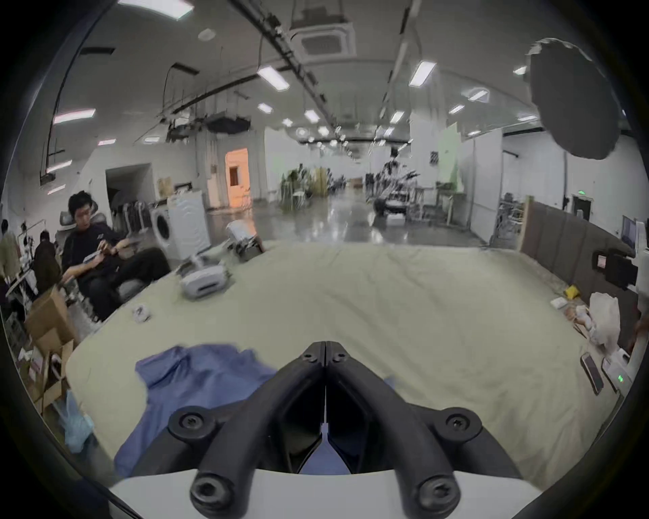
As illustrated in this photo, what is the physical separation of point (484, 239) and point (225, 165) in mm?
8068

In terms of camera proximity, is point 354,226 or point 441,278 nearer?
point 441,278

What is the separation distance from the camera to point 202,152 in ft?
18.14

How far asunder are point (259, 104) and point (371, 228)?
6.38 metres

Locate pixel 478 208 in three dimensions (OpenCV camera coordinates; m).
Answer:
(2.552, -0.864, 2.450)

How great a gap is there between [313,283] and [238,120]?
7.22 metres

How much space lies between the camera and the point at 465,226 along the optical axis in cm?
295.1

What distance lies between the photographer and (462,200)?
9.931 ft

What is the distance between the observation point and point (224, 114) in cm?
439.5

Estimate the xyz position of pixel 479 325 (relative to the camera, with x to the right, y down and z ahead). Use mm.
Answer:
(415, 177, 386)

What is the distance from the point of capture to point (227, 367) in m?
0.29

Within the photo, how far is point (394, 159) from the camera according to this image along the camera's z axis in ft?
11.22

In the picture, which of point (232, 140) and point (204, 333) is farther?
point (232, 140)

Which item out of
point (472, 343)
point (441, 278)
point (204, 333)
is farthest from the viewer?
point (441, 278)

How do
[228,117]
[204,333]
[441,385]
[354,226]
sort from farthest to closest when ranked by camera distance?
[228,117]
[354,226]
[204,333]
[441,385]

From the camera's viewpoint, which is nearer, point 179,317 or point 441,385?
point 441,385

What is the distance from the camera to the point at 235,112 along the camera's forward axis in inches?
201.47

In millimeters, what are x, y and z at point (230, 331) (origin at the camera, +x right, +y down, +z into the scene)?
(-234, 178, 416)

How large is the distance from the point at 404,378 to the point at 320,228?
10.170ft

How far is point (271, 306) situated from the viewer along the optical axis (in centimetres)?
51.7

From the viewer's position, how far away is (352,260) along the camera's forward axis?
796 mm

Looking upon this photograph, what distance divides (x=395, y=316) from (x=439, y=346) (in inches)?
5.64

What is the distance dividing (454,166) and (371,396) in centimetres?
412.4
